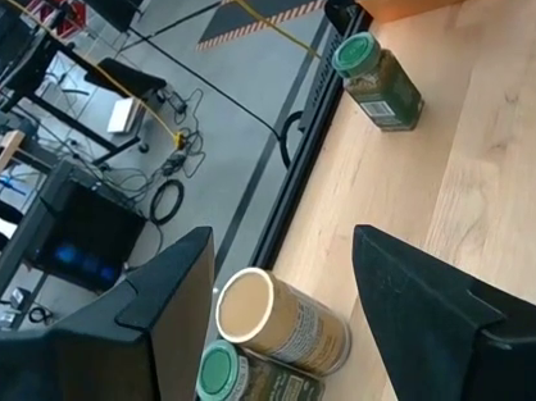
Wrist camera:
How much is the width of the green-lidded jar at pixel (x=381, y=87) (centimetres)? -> Approximately 5.1 centimetres.
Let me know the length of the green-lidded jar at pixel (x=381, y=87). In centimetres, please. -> About 11.3 centimetres, I think.
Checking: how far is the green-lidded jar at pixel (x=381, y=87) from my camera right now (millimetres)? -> The depth is 394 millimetres.
